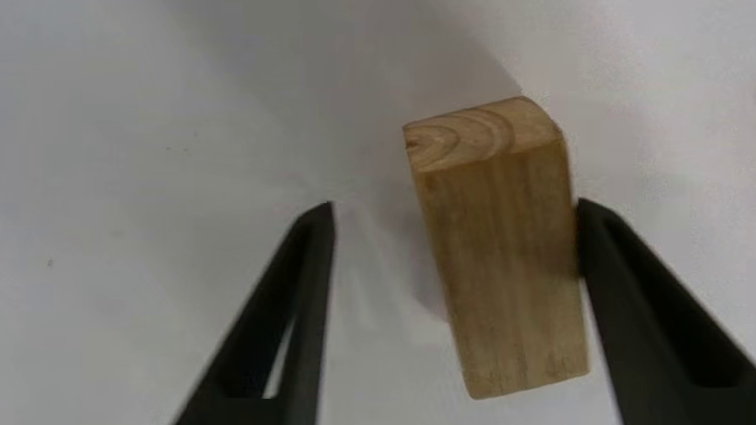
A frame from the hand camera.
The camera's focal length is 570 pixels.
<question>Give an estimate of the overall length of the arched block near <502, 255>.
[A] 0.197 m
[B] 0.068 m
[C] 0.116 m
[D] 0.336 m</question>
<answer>B</answer>
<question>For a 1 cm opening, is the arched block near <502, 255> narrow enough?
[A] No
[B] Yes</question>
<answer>A</answer>
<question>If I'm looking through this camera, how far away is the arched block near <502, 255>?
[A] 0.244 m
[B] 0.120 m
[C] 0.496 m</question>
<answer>B</answer>
